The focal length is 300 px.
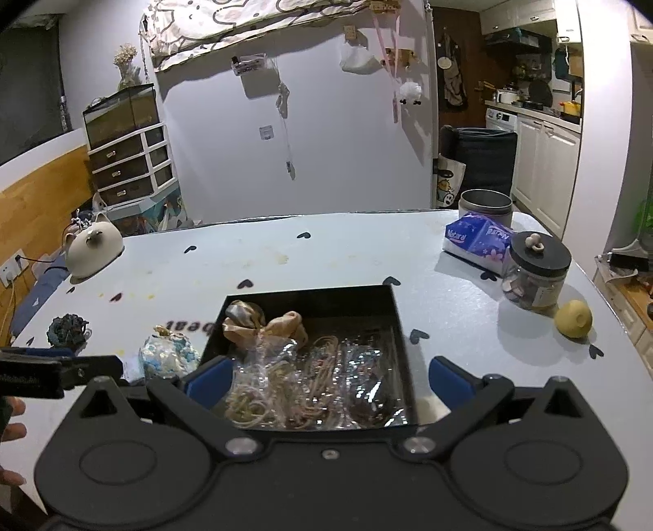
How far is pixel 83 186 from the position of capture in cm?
115.2

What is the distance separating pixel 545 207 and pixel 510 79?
1766 millimetres

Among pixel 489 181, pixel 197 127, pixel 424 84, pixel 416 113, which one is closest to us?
pixel 424 84

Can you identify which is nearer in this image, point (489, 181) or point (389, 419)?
point (389, 419)

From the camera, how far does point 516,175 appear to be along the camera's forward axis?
7.390 feet

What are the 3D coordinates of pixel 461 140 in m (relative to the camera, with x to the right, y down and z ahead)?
(0.555, -0.620, 1.128)

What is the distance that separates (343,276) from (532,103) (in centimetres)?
275.0

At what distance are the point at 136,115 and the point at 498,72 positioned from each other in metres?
3.412

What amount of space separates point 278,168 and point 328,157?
0.220 metres

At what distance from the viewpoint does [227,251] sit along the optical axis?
601mm

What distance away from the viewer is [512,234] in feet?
1.427

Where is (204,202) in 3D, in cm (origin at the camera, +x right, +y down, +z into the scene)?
(-62.2, -39.3, 134.3)

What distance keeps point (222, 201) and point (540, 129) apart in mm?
2256

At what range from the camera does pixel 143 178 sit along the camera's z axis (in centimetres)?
103.9

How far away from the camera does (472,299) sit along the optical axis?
41.4 centimetres

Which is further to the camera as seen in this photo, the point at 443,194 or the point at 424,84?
the point at 443,194

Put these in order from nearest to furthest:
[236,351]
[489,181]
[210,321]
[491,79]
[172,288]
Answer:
1. [236,351]
2. [210,321]
3. [172,288]
4. [489,181]
5. [491,79]

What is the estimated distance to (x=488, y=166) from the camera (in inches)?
46.56

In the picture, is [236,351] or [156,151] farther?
[156,151]

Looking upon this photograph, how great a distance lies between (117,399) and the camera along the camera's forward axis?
6.2cm

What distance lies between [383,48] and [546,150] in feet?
5.268

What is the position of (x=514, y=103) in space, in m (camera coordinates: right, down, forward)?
(1.661, -1.645, 2.053)

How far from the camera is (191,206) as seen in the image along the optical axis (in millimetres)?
1359
